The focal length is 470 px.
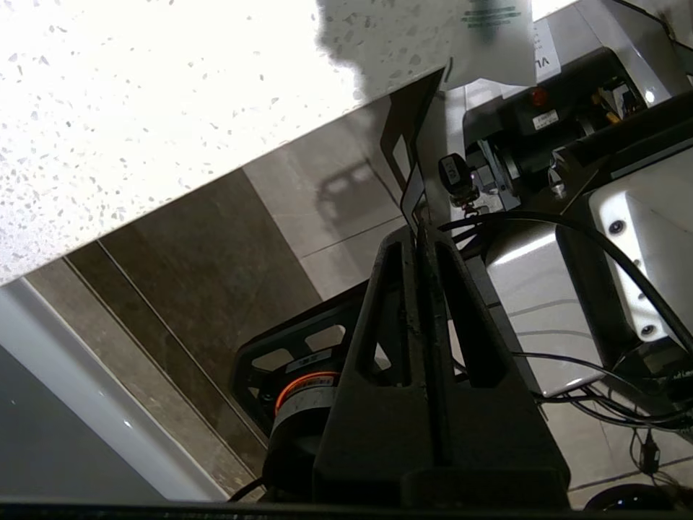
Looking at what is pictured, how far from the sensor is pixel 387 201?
43.40 inches

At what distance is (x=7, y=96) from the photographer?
0.226 metres

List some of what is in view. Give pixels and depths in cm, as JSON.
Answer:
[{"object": "counter", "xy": [96, 109], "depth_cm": 22.5}]

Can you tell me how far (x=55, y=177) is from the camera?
0.242 m

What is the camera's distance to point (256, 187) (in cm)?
110.3

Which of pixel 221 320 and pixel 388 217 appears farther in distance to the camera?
pixel 388 217

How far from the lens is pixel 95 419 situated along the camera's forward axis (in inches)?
25.37

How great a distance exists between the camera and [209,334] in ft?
2.477

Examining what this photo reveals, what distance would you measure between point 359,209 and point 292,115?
90.2 cm

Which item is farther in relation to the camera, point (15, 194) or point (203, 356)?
point (203, 356)

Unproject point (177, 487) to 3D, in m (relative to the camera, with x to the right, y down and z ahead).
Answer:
(-0.245, 0.333, 0.701)

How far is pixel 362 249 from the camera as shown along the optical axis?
1.172 metres

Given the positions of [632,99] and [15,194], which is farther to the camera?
[632,99]

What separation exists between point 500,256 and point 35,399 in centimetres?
62.3

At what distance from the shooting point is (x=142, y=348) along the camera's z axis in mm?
621

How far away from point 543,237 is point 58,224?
0.931ft

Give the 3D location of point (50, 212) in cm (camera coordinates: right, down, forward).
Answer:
(-15.0, -2.4, 25.1)

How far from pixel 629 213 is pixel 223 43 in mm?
261
